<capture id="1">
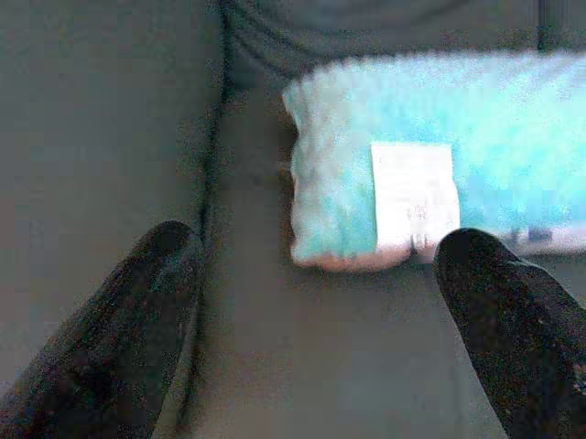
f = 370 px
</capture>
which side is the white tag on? Right
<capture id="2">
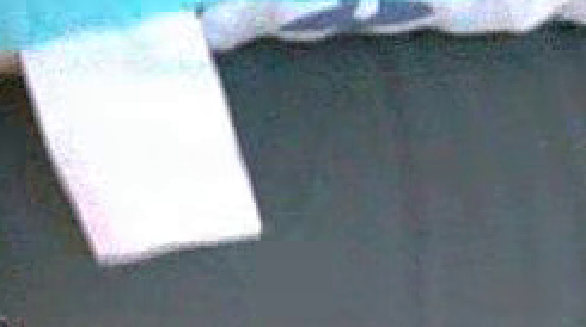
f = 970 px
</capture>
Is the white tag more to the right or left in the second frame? Left
